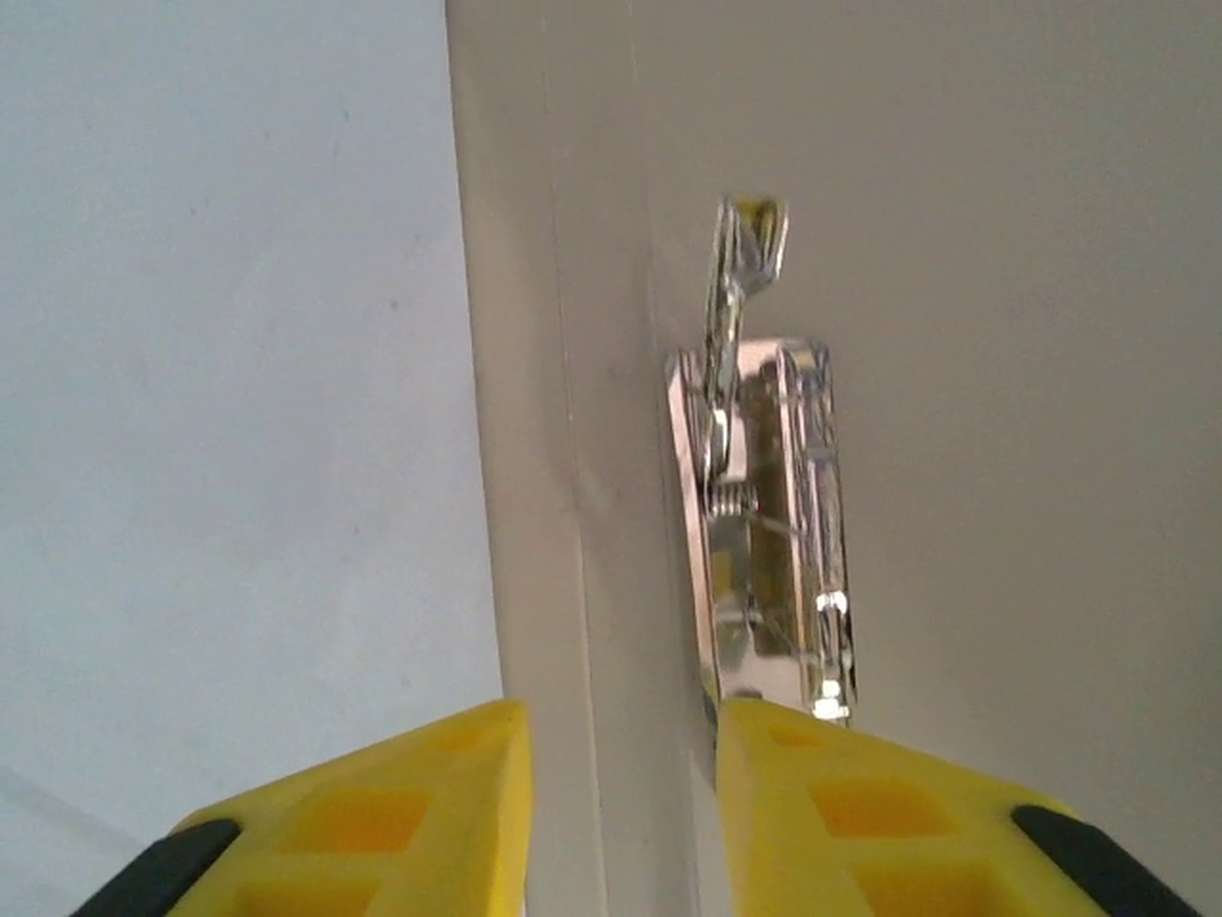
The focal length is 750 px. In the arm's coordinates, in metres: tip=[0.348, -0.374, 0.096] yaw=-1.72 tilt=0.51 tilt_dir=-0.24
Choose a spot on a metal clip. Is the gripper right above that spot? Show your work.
Metal clip: pixel (753, 430)
Where the gripper would land: (607, 633)
Gap right in the image ≈ 0.034 m
Gap up in the image ≈ 0.046 m
Image right, in the arm's axes = (cos(yaw), sin(yaw)) = (cos(-1.72), sin(-1.72)) = (-0.149, -0.989)
Image up, in the arm's axes = (-sin(yaw), cos(yaw)) = (0.989, -0.149)
Move = gap right × image right + gap up × image up = 0.034 × (-0.149, -0.989) + 0.046 × (0.989, -0.149) = (0.040, -0.040) m
Goal = tip + move = (0.348, -0.374) + (0.040, -0.040) = (0.388, -0.414) m
Length of the move = √(0.040² + (-0.040)²) = 0.057 m
Lined up (within 0.02 m)? 0.057 ≥ 0.02, so no
